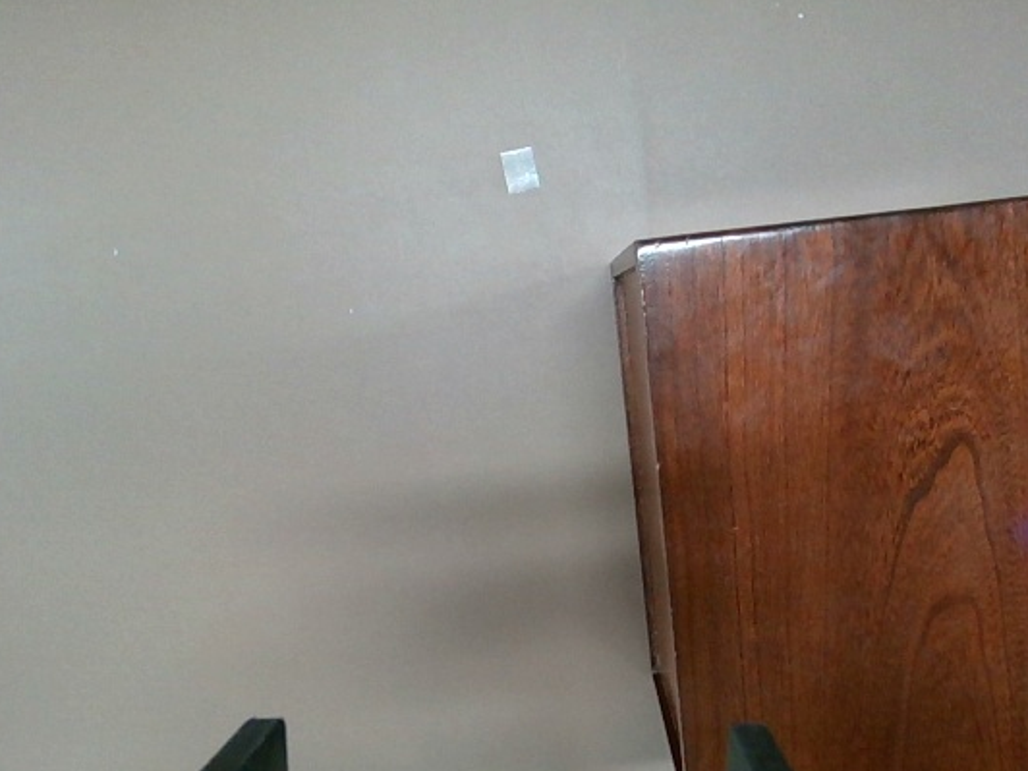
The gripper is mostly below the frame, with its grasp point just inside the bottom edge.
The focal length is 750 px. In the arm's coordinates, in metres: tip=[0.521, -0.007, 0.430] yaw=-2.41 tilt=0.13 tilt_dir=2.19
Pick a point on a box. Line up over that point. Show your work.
Box: pixel (897, 507)
Spot straight below the gripper: (551, 415)
Error right in the picture ~ 0.184 m
Error up in the picture ~ -0.016 m
Picture right, in the arm's axes = (cos(yaw), sin(yaw)) = (cos(-2.41), sin(-2.41)) = (-0.744, -0.668)
Picture up, in the arm's axes = (-sin(yaw), cos(yaw)) = (0.668, -0.744)
Move = error right * picture right + error up * picture up = 0.184 * (-0.744, -0.668) + (-0.016) * (0.668, -0.744) = (-0.148, -0.111) m
New position = tip + move = (0.521, -0.007) + (-0.148, -0.111) = (0.373, -0.118) m
Length of the move = sqrt((-0.148)**2 + (-0.111)**2) = 0.185 m
Lined up before moving (within 0.02 m)? 0.185 >= 0.02, so no
